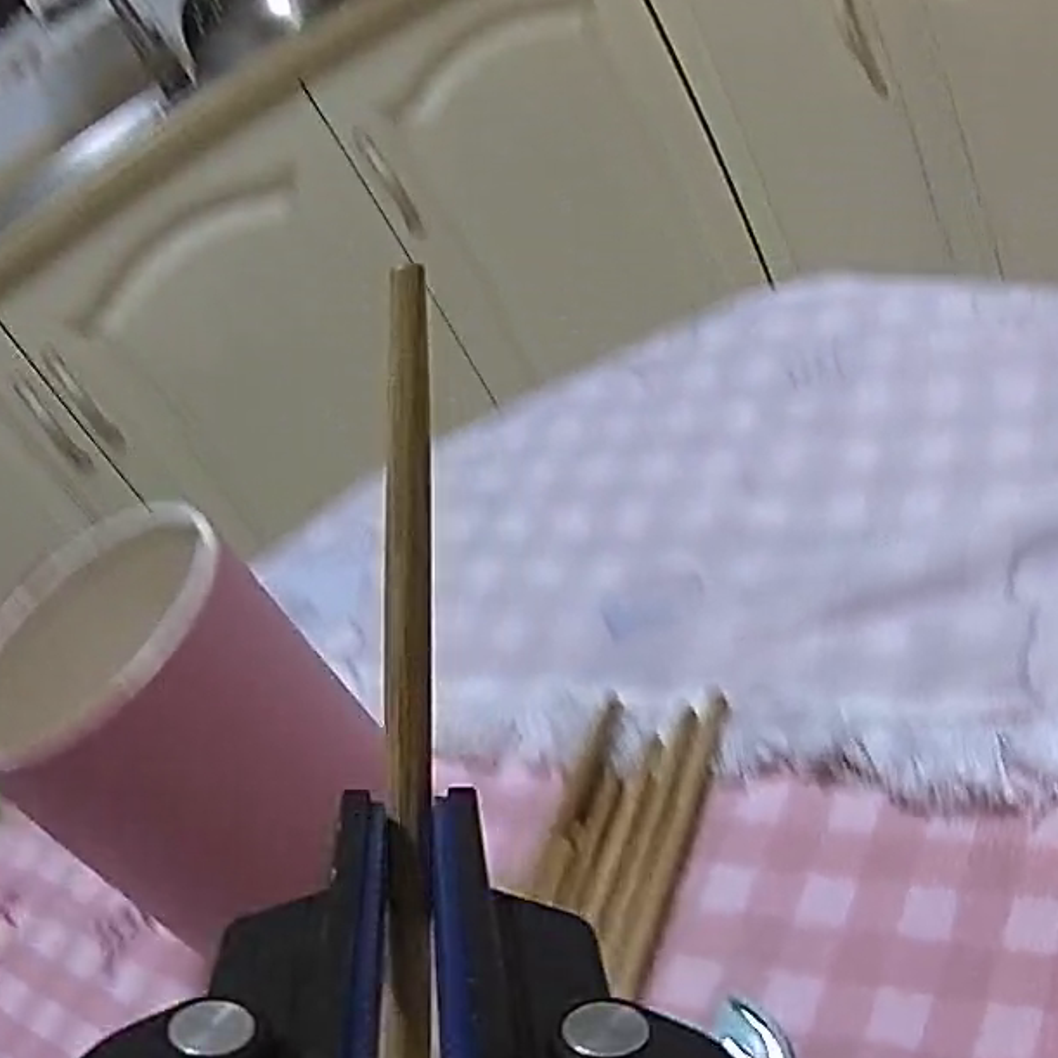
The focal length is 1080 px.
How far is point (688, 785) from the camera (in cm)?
25.1
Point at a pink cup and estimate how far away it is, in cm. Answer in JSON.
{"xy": [144, 702], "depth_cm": 21.3}
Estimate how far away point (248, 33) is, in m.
1.225
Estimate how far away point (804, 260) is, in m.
1.289
